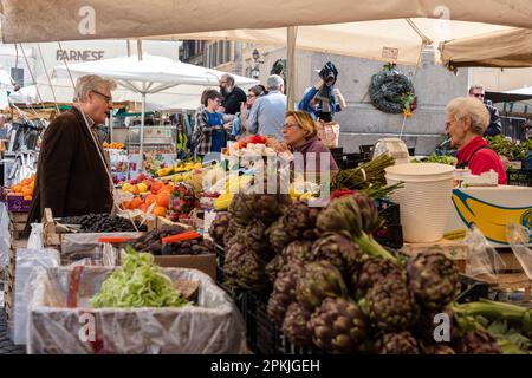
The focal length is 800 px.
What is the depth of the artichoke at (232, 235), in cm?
302.7
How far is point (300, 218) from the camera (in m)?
2.47
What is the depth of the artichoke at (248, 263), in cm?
263.4
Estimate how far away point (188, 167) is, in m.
8.70
